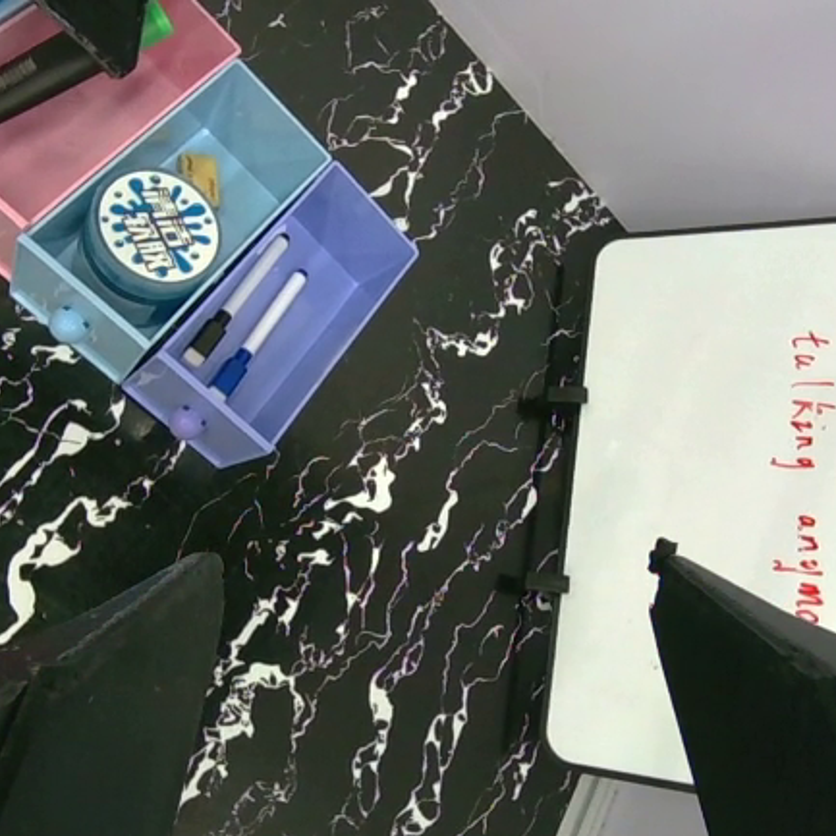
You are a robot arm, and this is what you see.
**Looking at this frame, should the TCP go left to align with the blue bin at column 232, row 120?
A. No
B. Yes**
B

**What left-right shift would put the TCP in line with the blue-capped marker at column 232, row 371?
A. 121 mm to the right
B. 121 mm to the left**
B

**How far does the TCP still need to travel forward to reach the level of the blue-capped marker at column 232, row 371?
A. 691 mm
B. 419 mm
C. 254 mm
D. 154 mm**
C

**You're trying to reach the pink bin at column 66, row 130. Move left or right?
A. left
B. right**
A

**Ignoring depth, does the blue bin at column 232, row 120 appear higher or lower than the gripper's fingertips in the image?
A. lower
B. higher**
B

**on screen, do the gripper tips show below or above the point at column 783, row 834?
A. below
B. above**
B

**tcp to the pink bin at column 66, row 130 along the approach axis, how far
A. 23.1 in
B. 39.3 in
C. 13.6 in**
C

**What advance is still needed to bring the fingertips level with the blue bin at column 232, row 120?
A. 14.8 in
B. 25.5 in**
A

